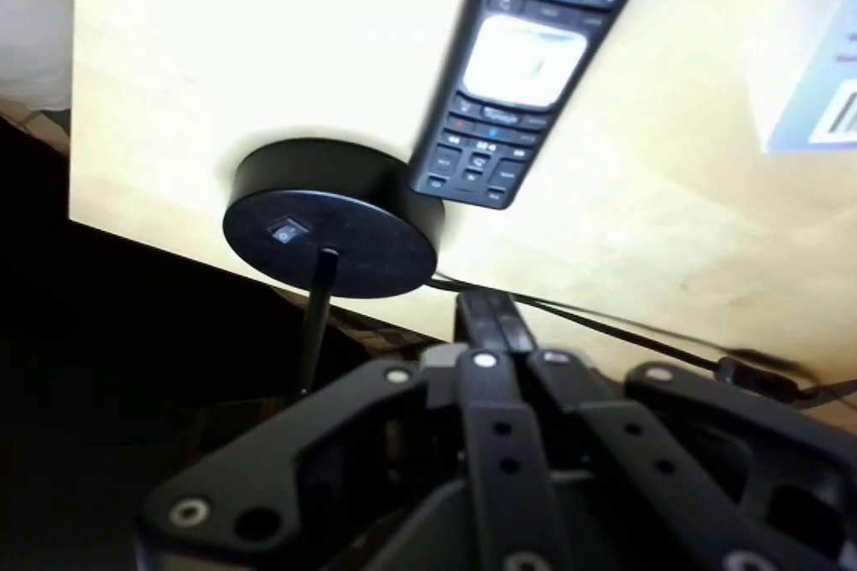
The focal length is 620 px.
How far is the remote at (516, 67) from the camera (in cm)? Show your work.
Real size ~ 4.6 cm
Edge pixels: (455, 32), (568, 97)
Size in pixels = sqrt((568 - 455)**2 + (97 - 32)**2) = 130 px
Depth = focal length * real size / size in pixels = 620 * 4.6 / 130 = 21.9 cm
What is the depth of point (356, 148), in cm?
29.8
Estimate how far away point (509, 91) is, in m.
0.219
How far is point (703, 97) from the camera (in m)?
0.240
